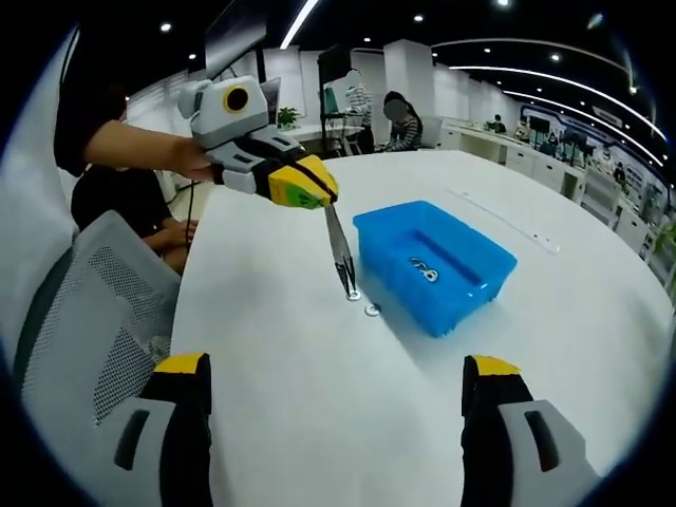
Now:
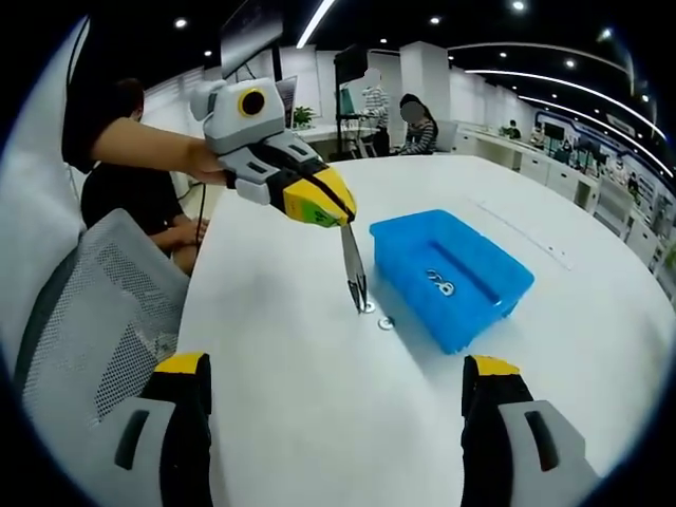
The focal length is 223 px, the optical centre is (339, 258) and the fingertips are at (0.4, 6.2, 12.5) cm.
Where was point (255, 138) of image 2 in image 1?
[240, 133]
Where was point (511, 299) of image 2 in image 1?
[495, 283]
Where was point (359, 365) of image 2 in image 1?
[349, 351]
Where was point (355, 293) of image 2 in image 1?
[343, 276]
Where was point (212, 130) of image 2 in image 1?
[199, 126]
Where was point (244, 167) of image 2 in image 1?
[231, 159]
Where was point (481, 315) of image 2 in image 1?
[465, 299]
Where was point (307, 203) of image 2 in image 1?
[291, 186]
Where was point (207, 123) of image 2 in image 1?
[194, 120]
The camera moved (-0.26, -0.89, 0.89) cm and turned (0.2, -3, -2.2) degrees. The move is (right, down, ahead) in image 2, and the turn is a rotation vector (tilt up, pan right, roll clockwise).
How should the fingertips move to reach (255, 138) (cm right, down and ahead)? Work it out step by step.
In image 1: (240, 133)
Lens distortion: too large to triangulate
Depth ~ 18.1 cm
Right of the camera ~ -8.1 cm
Down from the camera ~ -11.4 cm
Offset = (right, down, depth) - fingertips = (-8.1, -11.4, 18.1) - (0.4, 6.2, 12.5) = (-8.5, -17.6, 5.6) cm
If I closed now, would that point be between the fingertips? no
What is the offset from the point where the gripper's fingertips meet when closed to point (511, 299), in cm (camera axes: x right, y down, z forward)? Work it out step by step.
In image 1: (495, 283)
Lens distortion: too large to triangulate
Depth ~ 15.1 cm
Right of the camera ~ 15.1 cm
Down from the camera ~ 3.6 cm
Offset = (right, down, depth) - fingertips = (15.1, 3.6, 15.1) - (0.4, 6.2, 12.5) = (14.7, -2.6, 2.6) cm
If I closed now, would that point be between the fingertips? no
